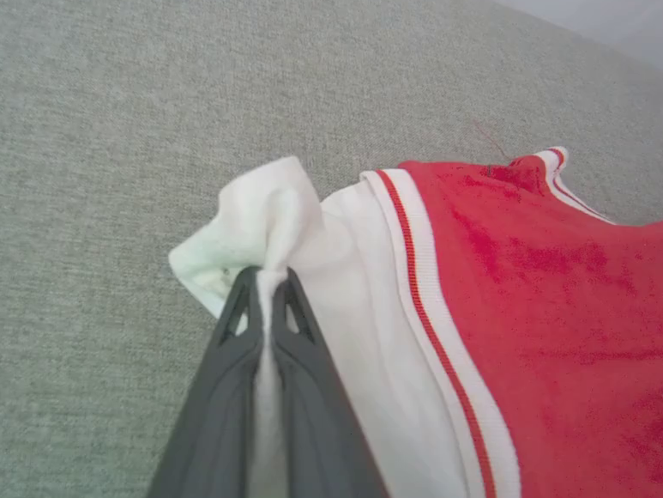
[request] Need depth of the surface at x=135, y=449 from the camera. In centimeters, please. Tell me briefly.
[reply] The distance between the lens and the surface at x=135, y=449 is 10.8 cm.
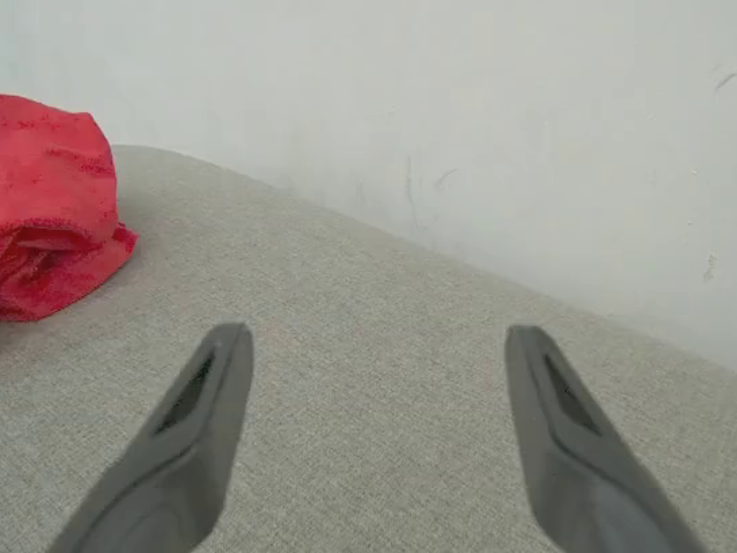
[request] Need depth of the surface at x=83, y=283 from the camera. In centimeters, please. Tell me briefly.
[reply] The distance between the lens and the surface at x=83, y=283 is 36.0 cm.
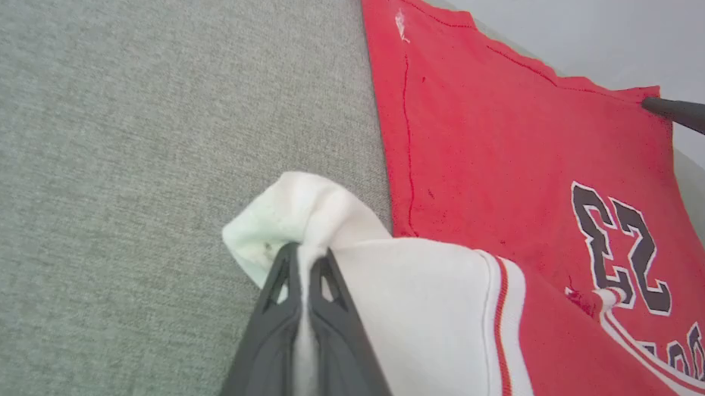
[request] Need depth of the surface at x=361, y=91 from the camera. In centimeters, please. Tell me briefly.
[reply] The distance between the lens and the surface at x=361, y=91 is 19.8 cm.
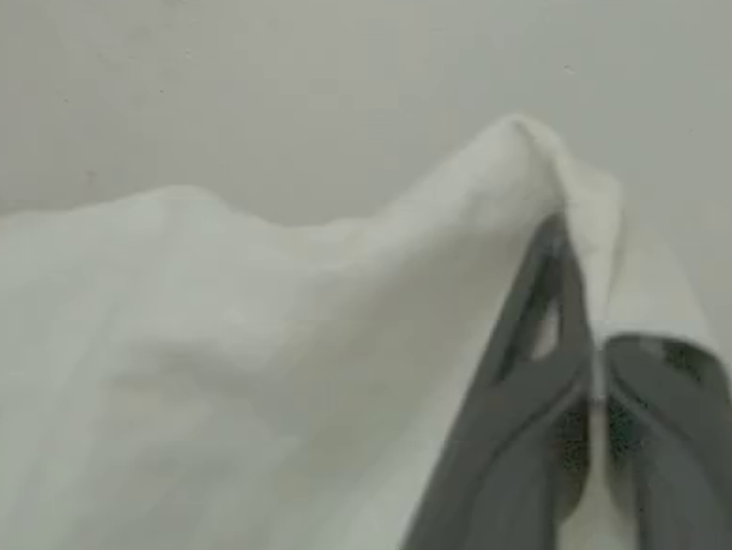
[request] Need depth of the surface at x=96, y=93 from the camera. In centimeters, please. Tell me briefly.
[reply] The distance between the lens and the surface at x=96, y=93 is 31.7 cm.
